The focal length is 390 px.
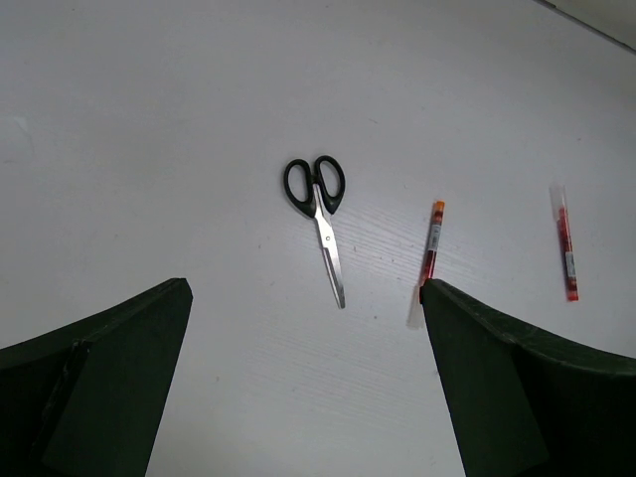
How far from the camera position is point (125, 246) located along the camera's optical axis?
35.1 cm

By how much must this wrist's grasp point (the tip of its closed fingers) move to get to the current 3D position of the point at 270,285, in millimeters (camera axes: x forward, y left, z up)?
(226, 42, -24)

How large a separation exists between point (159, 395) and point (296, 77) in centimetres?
37.5

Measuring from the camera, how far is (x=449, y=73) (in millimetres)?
468

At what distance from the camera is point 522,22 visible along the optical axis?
512 mm

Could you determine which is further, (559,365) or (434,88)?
(434,88)

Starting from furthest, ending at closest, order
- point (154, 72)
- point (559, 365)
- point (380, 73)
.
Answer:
point (380, 73), point (154, 72), point (559, 365)

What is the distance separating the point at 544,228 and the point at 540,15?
298mm

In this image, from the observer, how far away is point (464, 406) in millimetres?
110

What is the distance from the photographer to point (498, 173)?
46.0 centimetres

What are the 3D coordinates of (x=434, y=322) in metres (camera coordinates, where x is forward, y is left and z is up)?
(0.138, -0.041, -0.028)

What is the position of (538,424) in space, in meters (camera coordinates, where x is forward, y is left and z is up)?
(0.074, -0.042, -0.035)

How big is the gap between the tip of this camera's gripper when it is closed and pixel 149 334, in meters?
0.058

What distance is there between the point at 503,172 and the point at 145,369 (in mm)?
458

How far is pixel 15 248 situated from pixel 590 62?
0.711m

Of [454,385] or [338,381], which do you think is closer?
[454,385]

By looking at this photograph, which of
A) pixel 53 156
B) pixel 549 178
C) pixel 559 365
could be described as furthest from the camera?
pixel 549 178

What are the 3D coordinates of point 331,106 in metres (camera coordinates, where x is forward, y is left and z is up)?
(0.422, -0.012, 0.149)

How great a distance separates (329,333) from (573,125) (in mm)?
420

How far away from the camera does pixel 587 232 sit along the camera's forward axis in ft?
1.568

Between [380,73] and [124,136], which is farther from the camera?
[380,73]

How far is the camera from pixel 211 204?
1.230ft

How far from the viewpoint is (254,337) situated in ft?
1.197

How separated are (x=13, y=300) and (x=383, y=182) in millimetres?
359

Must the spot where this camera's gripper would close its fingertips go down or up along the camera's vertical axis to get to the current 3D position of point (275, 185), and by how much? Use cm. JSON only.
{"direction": "up", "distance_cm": 7.6}

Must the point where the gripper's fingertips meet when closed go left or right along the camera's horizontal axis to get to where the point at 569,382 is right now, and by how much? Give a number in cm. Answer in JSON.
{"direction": "right", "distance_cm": 4.7}

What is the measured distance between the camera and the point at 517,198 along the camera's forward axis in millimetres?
460
